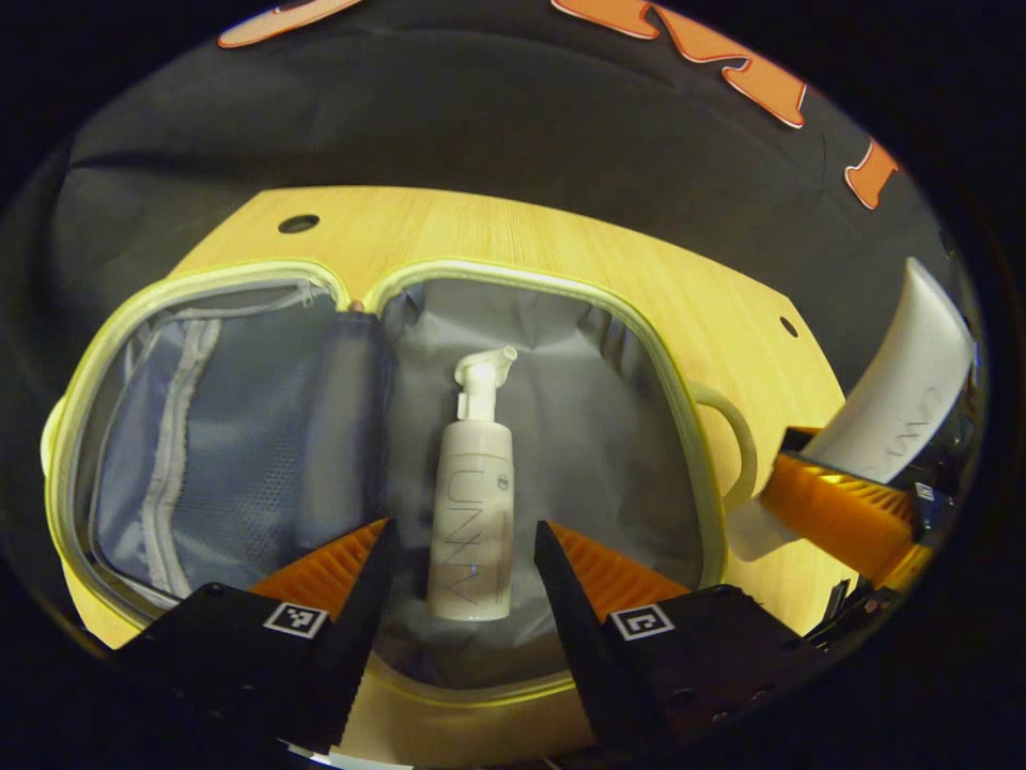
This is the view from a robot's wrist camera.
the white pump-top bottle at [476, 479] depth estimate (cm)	19.5
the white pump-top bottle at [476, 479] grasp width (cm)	4.6
